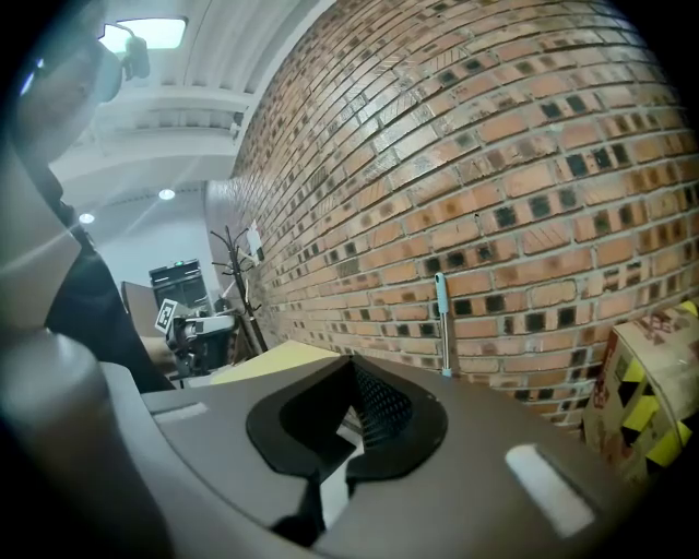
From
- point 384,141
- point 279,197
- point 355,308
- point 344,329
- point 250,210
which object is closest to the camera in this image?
point 384,141

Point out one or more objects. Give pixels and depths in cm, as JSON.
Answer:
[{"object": "handle", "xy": [441, 295], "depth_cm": 37.5}]

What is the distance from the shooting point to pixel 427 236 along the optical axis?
38.1 cm

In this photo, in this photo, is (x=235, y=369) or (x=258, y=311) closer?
(x=235, y=369)

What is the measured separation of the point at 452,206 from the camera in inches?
12.71

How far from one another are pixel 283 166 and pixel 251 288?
1360 mm

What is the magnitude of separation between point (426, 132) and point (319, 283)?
0.663 metres

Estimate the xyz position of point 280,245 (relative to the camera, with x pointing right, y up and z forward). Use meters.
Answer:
(-0.409, 0.187, 0.909)

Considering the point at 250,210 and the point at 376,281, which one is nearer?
the point at 376,281

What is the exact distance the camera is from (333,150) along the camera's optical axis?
49.3 cm

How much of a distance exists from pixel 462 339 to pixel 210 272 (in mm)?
6673

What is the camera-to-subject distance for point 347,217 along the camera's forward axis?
1.752 ft

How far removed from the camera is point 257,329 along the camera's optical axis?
1185 mm

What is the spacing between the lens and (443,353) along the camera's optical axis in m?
0.418

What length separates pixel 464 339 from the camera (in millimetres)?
372

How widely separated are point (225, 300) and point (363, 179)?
14.581 feet

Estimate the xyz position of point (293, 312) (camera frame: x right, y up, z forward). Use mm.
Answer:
(-366, -232, 1014)

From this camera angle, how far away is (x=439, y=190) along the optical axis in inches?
13.04
